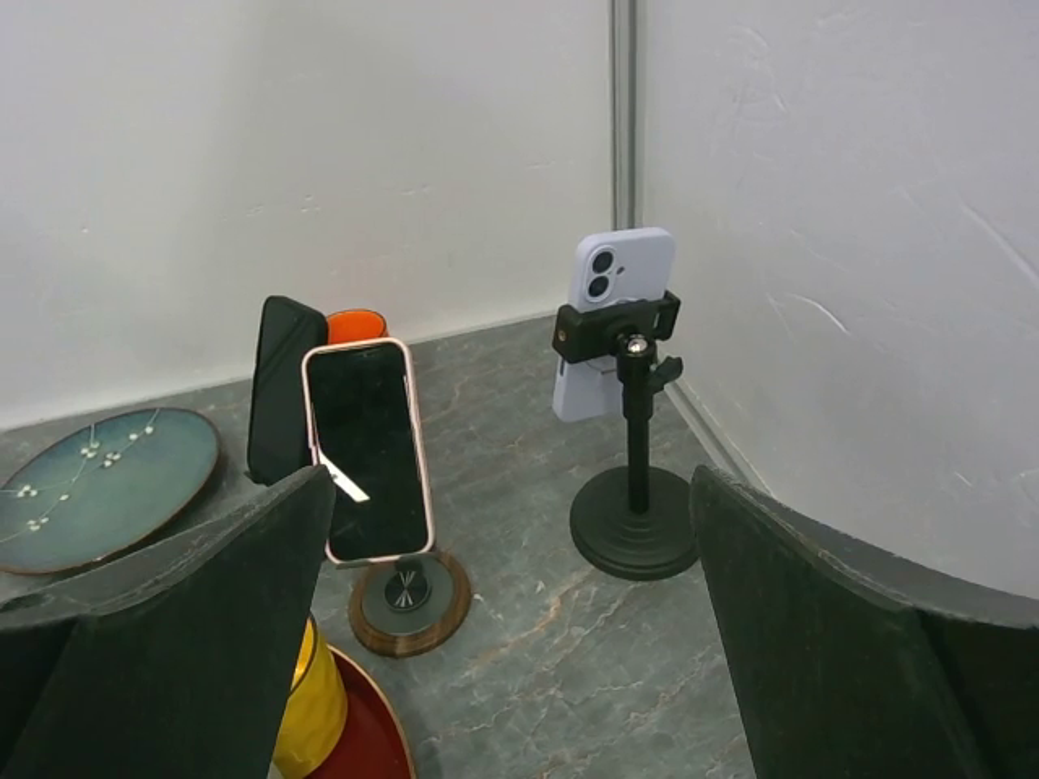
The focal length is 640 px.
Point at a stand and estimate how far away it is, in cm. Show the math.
Location: (409, 604)
Edge pixels: (349, 621), (471, 592)
Size in pixels = √((471 - 349)² + (621 - 592)²) = 125 px
True size ≈ 9.3 cm
Distance = focal length × true size / size in pixels = 640 × 9.3 / 125 = 47.6 cm
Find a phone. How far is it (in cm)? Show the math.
Location: (359, 385)
Edge pixels: (352, 343), (381, 560)
Size in pixels = √((381 - 352)² + (560 - 343)²) = 219 px
True size ≈ 14.9 cm
Distance = focal length × true size / size in pixels = 640 × 14.9 / 219 = 43.5 cm
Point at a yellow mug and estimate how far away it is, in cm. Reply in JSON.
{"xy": [315, 710], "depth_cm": 36.7}
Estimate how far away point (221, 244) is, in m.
0.70
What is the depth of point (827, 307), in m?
0.45
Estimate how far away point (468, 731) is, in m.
0.41
